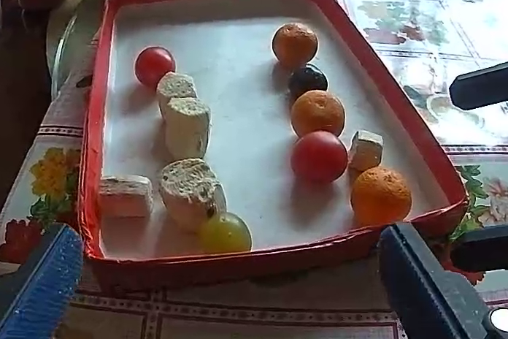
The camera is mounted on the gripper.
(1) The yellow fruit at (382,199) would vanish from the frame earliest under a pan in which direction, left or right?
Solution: left
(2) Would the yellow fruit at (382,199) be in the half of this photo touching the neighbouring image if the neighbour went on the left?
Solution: no
